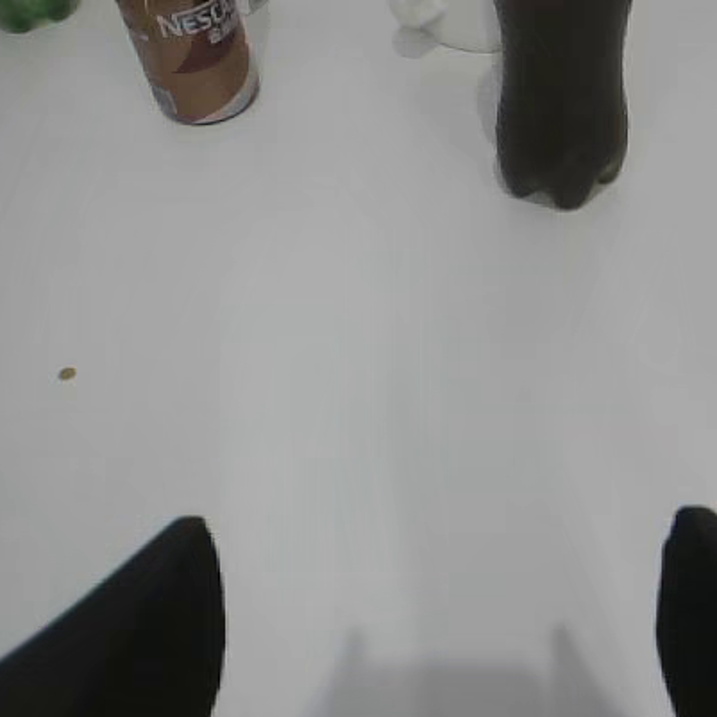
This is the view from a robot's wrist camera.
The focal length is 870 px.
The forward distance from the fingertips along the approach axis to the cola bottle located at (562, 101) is 248 millimetres.
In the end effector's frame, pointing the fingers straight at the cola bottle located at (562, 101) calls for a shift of 49 millimetres right and 37 millimetres up.
